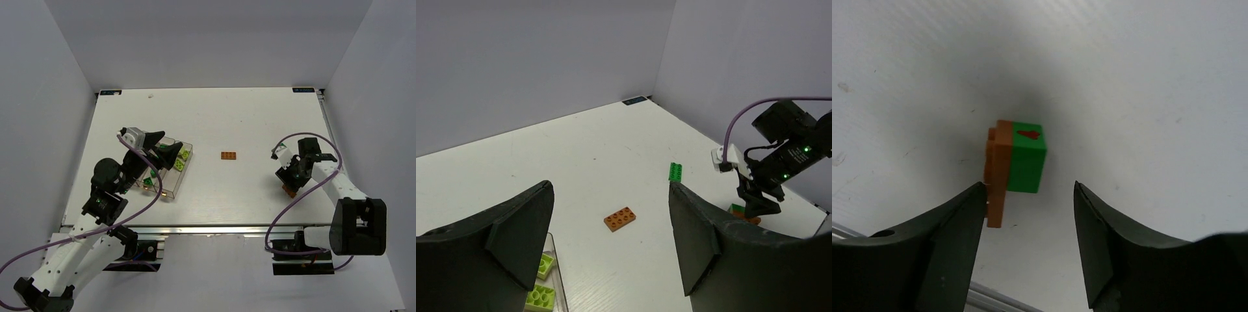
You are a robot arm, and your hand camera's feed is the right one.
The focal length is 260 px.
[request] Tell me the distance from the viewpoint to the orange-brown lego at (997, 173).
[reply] 14.2 centimetres
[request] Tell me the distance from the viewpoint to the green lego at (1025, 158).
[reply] 13.9 centimetres
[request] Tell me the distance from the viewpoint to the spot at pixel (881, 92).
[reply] 14.4 centimetres
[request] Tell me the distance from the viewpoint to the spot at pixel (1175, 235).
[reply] 24.5 centimetres
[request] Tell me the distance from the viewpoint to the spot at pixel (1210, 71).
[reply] 15.7 centimetres
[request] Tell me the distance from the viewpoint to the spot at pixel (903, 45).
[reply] 13.2 centimetres
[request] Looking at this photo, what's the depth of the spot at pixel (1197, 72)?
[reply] 15.7 centimetres
